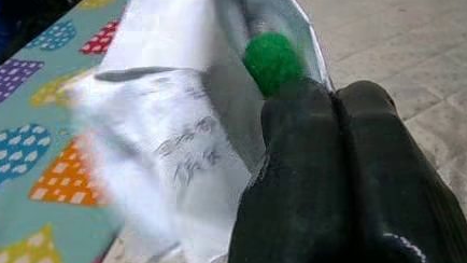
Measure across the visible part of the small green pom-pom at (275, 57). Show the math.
Physical size: about 1.4 cm
Endpoints: (250, 74), (293, 47)
Size in the image = sqrt((293 - 250)^2 + (74 - 47)^2) = 51 px
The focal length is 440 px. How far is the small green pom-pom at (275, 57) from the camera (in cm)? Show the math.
Depth = focal length * physical size / size in the image = 440 * 1.4 / 51 = 12.1 cm
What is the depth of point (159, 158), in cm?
10.1
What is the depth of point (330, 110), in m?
0.08
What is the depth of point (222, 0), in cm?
12.0
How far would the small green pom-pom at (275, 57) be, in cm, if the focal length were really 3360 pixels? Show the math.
Depth = focal length * physical size / size in the image = 3360 * 1.4 / 51 = 92.2 cm
